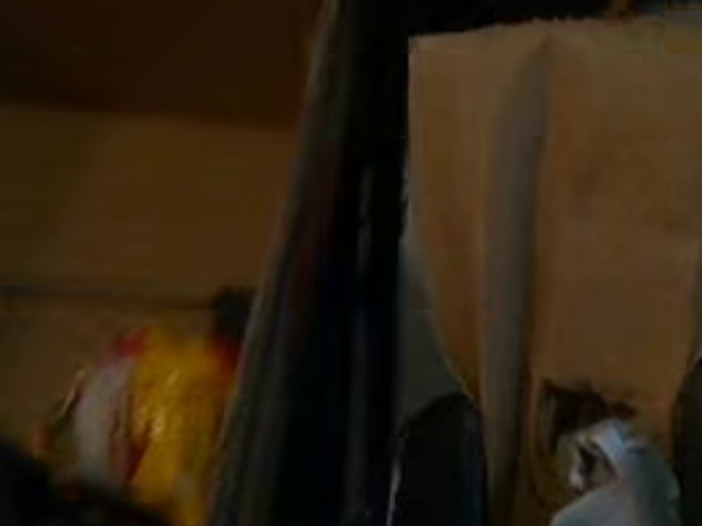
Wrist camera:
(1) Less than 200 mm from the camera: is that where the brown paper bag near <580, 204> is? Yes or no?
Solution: yes
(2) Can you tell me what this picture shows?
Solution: A dim, blurry view of what looks like a brown paper bag on the right, a tall dark object in the middle, a shiny yellow and red item at the lower left, and something whitish and crumpled at the lower right.
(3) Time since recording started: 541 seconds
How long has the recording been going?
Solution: 541 seconds
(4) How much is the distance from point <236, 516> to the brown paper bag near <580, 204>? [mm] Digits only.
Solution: 232
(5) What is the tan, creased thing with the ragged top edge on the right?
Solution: It looks like a brown paper bag.
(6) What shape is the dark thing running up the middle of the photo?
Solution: It is tall and narrow, with a slanted left edge.
